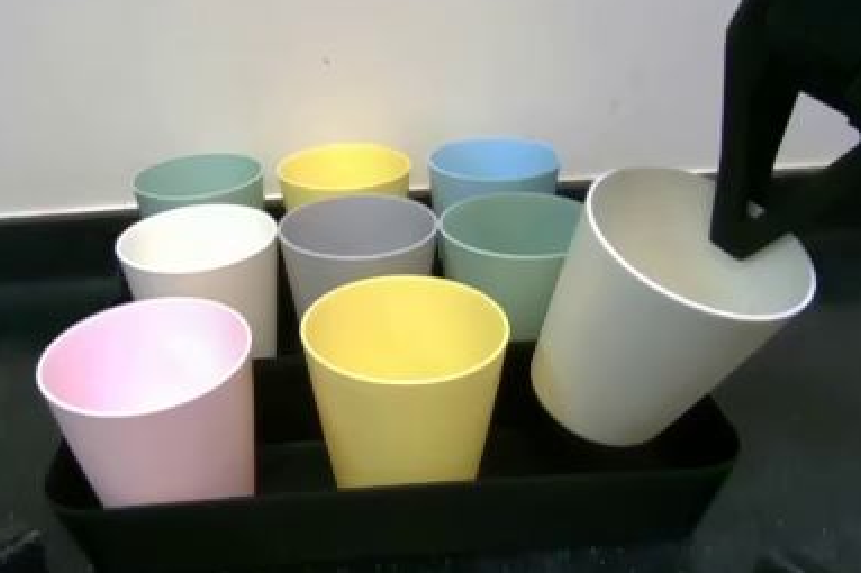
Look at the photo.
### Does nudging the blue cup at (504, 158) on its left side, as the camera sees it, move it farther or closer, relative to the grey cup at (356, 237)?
farther

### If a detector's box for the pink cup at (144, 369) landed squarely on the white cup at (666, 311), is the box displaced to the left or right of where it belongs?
right

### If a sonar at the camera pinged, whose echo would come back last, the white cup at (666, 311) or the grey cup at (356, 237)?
the grey cup

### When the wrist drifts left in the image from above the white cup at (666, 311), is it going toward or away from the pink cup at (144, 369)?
toward

